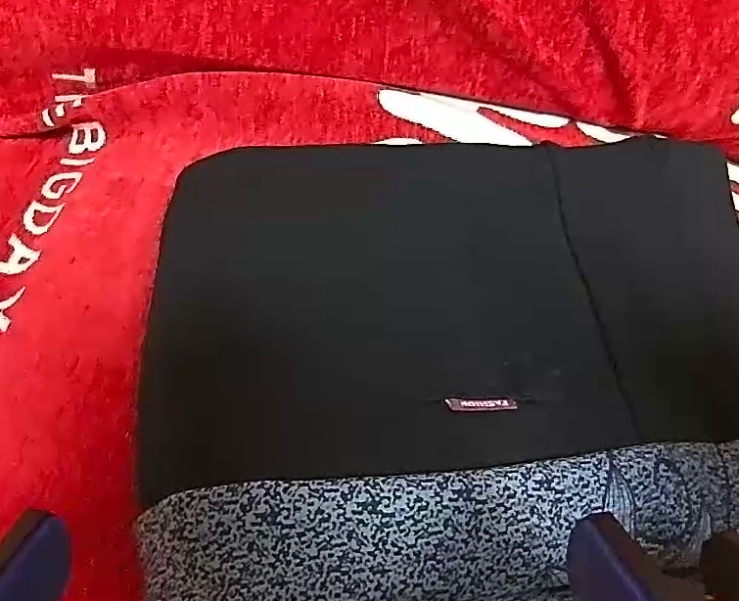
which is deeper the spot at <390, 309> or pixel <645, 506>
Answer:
the spot at <390, 309>
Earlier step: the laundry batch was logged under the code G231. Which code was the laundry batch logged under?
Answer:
G231
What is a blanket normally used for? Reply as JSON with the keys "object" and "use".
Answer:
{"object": "blanket", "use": "keeping people warm, often on a bed"}
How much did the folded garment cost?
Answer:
Can't tell from the photo.
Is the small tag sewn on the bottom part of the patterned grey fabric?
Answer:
No, the small tag is on the plain black fabric, above the patterned part.
